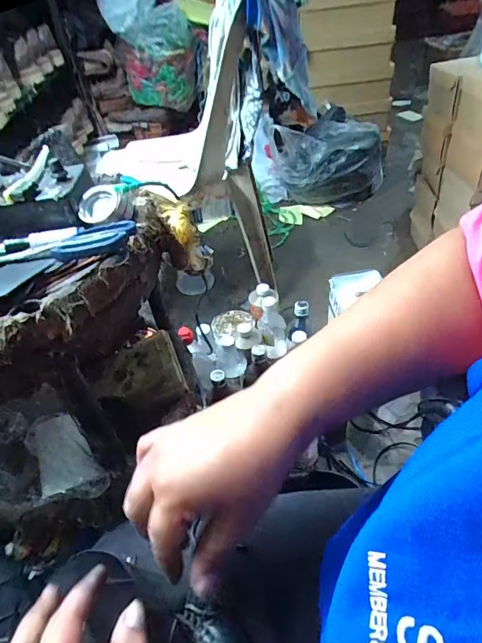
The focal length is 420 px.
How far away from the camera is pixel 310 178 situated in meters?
1.509

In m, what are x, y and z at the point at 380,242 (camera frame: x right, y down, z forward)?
(0.460, -0.262, 1.386)

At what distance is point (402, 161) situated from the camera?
1688 millimetres

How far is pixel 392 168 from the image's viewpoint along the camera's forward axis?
163.7 centimetres

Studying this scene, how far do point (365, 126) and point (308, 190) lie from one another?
309 millimetres

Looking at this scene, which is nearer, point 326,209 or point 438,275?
point 438,275

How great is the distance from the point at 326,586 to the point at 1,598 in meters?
0.666

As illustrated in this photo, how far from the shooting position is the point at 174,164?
110.3 cm

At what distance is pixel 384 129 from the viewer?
73.01 inches

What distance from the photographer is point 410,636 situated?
15.3 cm

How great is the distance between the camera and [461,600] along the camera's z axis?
0.149 metres

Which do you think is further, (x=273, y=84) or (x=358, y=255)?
(x=358, y=255)

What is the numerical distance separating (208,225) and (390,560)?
1.486m

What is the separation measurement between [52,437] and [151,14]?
58.79 inches

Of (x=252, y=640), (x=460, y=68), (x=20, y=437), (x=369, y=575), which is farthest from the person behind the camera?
(x=460, y=68)

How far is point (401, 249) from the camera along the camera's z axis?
4.396ft

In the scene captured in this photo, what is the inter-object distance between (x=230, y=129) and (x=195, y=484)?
897 millimetres

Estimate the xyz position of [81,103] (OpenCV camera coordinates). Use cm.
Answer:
(-56.3, -77.0, 150.7)

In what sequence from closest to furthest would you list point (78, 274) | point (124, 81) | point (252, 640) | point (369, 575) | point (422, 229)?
point (369, 575) < point (252, 640) < point (78, 274) < point (422, 229) < point (124, 81)

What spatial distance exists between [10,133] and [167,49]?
2.250 ft

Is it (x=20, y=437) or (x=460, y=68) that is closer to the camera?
(x=20, y=437)

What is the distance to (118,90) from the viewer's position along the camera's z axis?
162.3cm

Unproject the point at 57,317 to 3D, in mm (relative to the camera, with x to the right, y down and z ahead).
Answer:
(-163, -4, 376)
